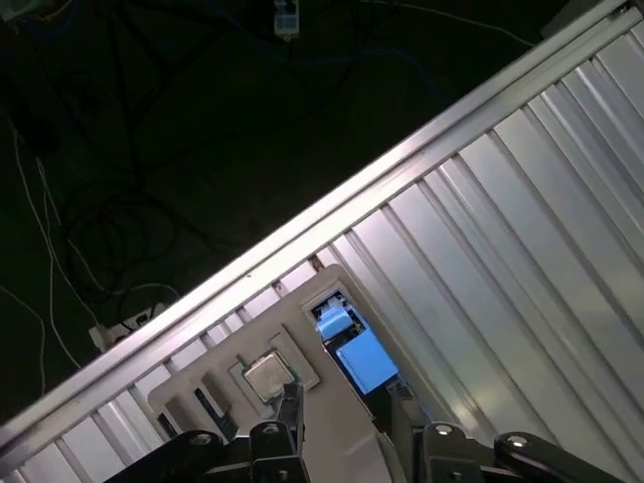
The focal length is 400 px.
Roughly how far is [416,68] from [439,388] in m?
1.111

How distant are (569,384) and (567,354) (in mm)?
27

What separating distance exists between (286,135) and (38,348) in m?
0.986

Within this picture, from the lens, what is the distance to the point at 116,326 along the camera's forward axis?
116.9cm

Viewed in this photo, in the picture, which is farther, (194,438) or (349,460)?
(349,460)

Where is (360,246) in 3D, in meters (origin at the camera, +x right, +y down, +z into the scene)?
(0.035, -0.001, 0.361)

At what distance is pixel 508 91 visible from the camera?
36.4 cm

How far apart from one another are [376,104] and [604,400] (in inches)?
40.75

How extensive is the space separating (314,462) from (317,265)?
0.566ft

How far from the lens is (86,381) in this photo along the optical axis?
13.89 inches

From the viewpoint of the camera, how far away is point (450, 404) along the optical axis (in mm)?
356

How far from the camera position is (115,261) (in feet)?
3.908

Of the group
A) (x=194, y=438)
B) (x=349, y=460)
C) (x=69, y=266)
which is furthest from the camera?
(x=69, y=266)

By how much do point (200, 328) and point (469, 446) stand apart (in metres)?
0.293

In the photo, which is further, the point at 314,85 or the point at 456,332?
the point at 314,85

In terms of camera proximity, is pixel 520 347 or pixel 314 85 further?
pixel 314 85

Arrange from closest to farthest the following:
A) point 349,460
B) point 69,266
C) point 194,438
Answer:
point 194,438, point 349,460, point 69,266

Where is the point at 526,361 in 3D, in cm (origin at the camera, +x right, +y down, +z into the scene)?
(18.6, 10.4, 35.8)

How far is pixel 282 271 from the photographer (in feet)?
1.174

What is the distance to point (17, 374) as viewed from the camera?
118.4 centimetres

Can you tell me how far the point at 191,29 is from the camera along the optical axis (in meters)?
1.194

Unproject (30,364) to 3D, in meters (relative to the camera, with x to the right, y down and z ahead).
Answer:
(-0.878, 0.356, 1.185)

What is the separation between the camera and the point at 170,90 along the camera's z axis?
3.919 feet
